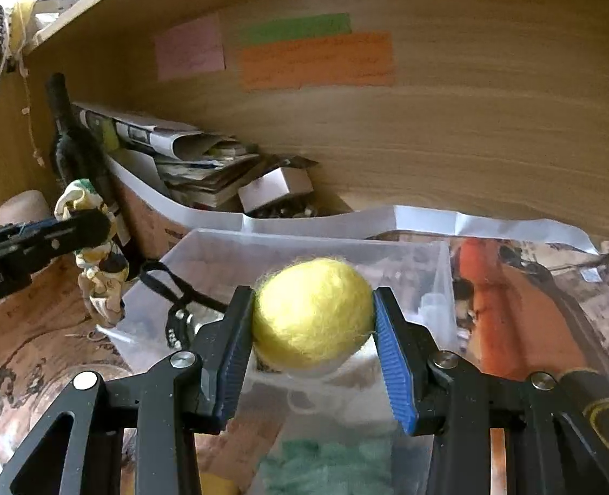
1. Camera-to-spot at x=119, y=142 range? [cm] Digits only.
39.0
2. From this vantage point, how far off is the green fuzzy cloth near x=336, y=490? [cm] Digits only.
14.4
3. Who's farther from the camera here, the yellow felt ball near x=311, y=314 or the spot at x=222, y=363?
yellow felt ball near x=311, y=314
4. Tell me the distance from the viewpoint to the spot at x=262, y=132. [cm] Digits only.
44.6
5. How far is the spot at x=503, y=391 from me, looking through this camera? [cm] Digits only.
6.5
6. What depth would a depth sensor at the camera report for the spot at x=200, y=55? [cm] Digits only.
41.8
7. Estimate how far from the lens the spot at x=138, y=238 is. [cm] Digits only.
42.1
